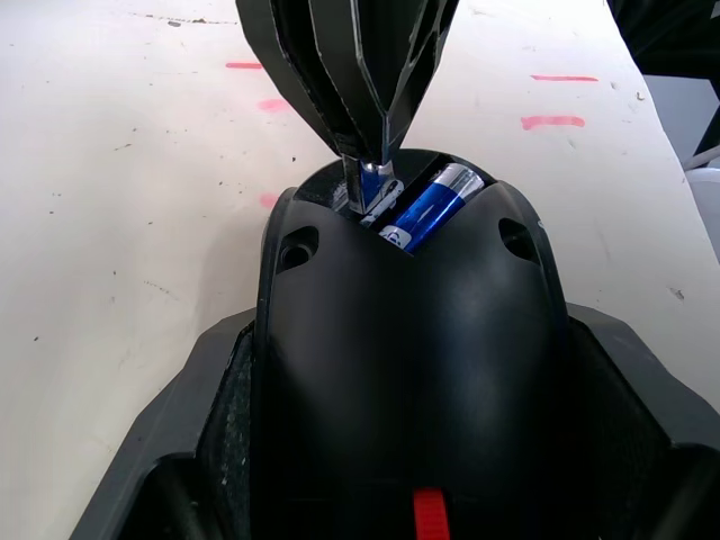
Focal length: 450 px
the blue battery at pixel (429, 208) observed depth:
9.0 centimetres
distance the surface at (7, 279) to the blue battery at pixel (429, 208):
9.8 centimetres
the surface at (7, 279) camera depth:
10.1 centimetres
